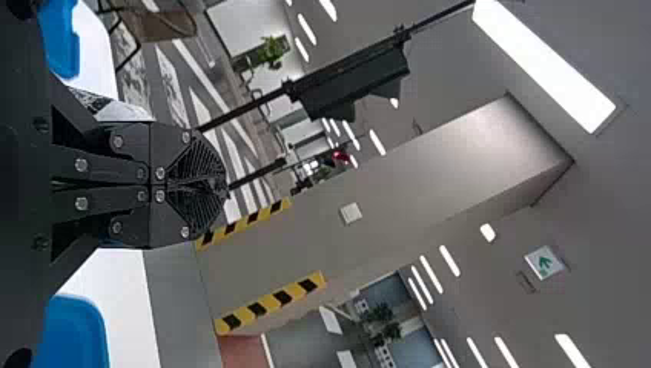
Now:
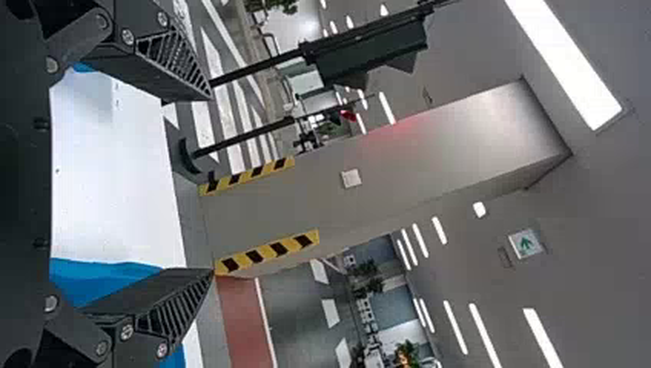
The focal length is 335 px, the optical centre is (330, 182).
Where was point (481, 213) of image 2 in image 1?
[490, 237]
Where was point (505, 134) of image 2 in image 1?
[502, 149]
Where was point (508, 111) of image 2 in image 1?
[500, 126]
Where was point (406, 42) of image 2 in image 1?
[388, 69]
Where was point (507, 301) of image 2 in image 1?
[536, 328]
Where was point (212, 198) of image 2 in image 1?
[208, 252]
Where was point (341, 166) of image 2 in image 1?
[339, 201]
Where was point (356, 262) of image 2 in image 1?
[369, 308]
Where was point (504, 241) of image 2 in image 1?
[521, 263]
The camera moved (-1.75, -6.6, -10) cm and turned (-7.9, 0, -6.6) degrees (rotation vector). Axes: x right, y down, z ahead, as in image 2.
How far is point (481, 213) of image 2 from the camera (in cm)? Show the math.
Same point in image 1: (490, 237)
Lens distortion: small
Without the rotation = (490, 237) rotated by (7.9, 0, 6.6) degrees = (483, 208)
Shift in y = 208 - 213 = -5 px, too small to triangulate
Depth by eye ≈ 419.0 cm
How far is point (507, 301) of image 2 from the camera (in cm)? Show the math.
Same point in image 1: (536, 328)
Lens distortion: small
Without the rotation = (536, 328) rotated by (7.9, 0, 6.6) degrees = (511, 297)
Shift in x = 511 - 507 = 4 px, too small to triangulate
Depth by eye ≈ 437.8 cm
